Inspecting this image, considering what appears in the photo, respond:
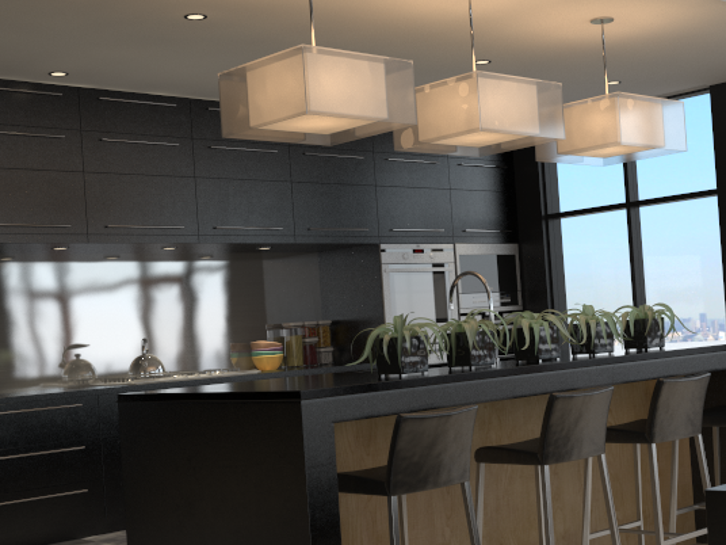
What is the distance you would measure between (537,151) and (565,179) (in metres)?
3.06

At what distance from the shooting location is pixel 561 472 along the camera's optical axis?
554 cm

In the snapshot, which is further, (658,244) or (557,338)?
(658,244)

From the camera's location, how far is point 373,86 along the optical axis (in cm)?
460

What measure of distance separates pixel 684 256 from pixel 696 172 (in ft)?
1.92

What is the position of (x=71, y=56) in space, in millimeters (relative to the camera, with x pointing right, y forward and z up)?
(-1461, 6268, 1088)

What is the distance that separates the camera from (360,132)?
4.99 m

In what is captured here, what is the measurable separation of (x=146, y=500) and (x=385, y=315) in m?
3.80

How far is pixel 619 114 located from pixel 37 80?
3.22 metres

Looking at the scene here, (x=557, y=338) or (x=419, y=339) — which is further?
(x=557, y=338)

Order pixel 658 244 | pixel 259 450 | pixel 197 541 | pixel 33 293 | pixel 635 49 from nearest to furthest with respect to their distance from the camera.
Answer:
pixel 259 450 → pixel 197 541 → pixel 635 49 → pixel 33 293 → pixel 658 244

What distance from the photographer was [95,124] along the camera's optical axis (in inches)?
275

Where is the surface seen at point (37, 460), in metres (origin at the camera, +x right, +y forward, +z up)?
(-1.73, 6.60, -1.01)

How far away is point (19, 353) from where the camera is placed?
7.32 meters

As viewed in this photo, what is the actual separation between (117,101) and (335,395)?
365cm

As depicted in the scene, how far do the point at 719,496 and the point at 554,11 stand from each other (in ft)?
10.7

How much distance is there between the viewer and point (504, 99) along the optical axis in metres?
5.07

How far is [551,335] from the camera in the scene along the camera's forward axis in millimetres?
5054

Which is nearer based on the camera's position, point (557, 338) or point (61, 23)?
point (557, 338)

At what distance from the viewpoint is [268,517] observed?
13.3ft

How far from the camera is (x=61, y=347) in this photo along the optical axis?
24.6 feet

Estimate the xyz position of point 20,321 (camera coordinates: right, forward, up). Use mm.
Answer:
(-2014, 7344, -297)

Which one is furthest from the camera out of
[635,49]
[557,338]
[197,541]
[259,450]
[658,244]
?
[658,244]
